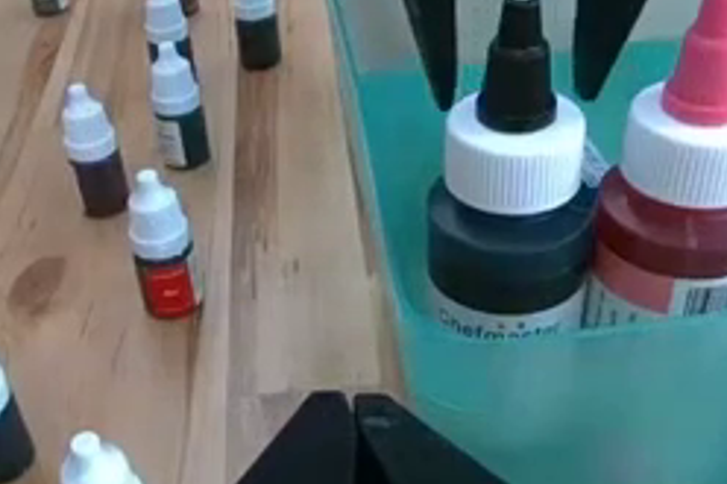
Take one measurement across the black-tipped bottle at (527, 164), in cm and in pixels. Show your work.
Real span: about 2.7 cm
Edges: (444, 164), (581, 164)
Span in the image = 581 - 444 = 137 px
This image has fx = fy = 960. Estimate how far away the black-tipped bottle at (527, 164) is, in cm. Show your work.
Distance from the camera = focal length * real span / span in the image = 960 * 2.7 / 137 = 18.9 cm
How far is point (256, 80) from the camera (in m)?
0.42
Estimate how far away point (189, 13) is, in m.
0.48
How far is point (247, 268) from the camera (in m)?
0.32
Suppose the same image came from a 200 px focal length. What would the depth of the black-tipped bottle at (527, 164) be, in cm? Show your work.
Distance from the camera = focal length * real span / span in the image = 200 * 2.7 / 137 = 3.9 cm
